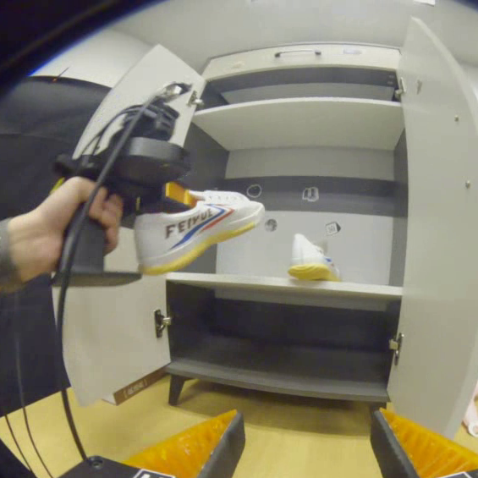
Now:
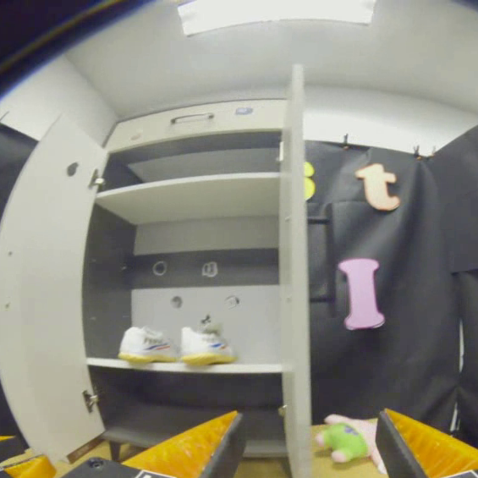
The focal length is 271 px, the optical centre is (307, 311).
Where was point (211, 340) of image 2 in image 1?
[323, 253]
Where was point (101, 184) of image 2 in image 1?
[199, 104]
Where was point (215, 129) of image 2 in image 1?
[324, 63]
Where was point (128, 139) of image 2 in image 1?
[228, 68]
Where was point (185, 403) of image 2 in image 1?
[264, 338]
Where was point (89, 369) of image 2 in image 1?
[167, 285]
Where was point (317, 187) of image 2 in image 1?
hidden
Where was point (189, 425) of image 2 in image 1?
[273, 359]
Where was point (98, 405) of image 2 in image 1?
[169, 330]
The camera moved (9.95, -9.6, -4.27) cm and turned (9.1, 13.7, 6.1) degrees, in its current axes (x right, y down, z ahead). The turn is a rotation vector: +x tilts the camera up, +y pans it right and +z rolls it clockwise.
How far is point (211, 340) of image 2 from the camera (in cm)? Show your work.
Same point in image 1: (323, 253)
Lens distortion: too large to triangulate
Estimated depth ≈ 49.1 cm
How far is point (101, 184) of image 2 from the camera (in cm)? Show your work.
Same point in image 1: (199, 104)
Lens distortion: too large to triangulate
Estimated depth ≈ 44.6 cm
